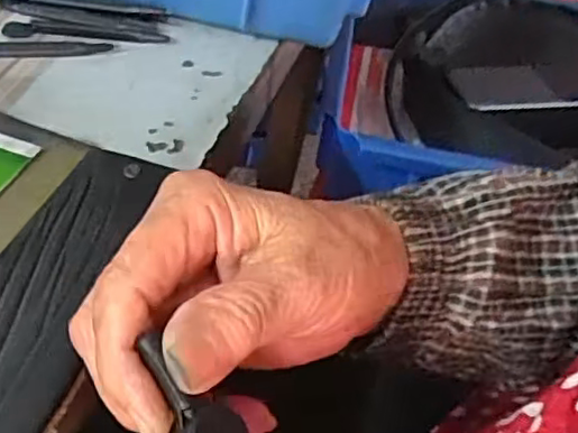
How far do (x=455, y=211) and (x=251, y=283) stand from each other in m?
0.111

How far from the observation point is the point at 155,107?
0.362 meters

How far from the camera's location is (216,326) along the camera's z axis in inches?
7.44

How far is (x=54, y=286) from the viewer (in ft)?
0.813

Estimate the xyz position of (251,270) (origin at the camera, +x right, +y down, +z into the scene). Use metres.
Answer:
(-0.012, 0.016, 0.213)

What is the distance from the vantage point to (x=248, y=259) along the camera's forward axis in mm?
217

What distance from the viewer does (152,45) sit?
0.411 meters

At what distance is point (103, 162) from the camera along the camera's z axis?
30.6 cm

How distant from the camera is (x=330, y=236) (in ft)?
0.752

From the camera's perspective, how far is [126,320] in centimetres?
18.7

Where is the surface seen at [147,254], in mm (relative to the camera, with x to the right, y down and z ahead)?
(-41, 11, 198)

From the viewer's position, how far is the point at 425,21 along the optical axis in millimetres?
653

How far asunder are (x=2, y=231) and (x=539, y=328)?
21.9cm

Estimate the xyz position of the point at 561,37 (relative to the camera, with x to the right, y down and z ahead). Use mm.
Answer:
(230, -158, 680)
